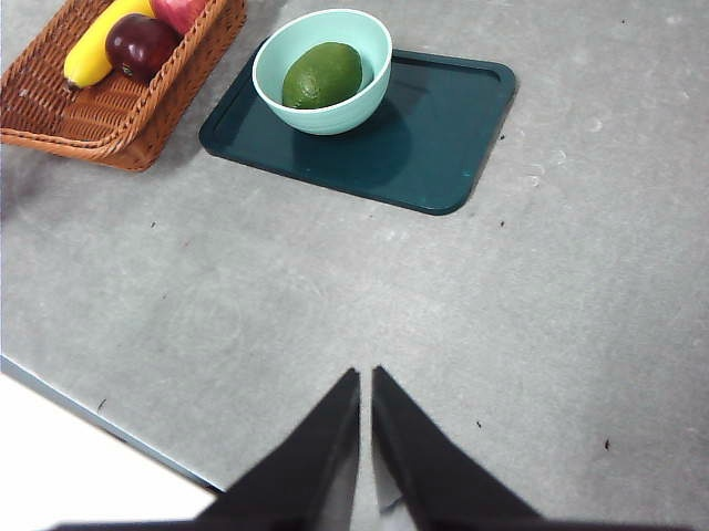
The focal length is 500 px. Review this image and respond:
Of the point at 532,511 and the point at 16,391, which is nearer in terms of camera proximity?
the point at 532,511

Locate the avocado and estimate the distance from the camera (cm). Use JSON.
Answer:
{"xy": [322, 74], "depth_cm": 41.4}

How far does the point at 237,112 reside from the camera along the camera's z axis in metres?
0.489

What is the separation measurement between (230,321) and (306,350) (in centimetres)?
6.7

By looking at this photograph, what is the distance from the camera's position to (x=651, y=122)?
1.303ft

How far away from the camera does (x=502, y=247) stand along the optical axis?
37.0 cm

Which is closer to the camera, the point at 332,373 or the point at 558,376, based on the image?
the point at 558,376

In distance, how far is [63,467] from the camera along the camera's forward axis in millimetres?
357

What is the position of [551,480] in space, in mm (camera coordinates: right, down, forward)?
(110, 127, 293)

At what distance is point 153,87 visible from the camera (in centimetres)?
43.1

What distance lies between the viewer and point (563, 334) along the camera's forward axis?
33.2 centimetres

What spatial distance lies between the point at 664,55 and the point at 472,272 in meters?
0.262

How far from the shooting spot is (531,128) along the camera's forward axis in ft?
1.366

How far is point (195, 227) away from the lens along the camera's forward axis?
1.429ft

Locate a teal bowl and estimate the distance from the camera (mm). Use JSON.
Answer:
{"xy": [368, 47], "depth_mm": 436}

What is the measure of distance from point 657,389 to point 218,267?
324mm

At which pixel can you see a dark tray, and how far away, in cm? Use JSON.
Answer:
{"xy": [443, 133], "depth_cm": 42.6}

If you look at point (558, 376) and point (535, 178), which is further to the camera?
point (535, 178)

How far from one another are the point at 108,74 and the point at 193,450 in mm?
403

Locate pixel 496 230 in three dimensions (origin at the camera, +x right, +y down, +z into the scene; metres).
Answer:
(0.101, -0.025, 0.378)
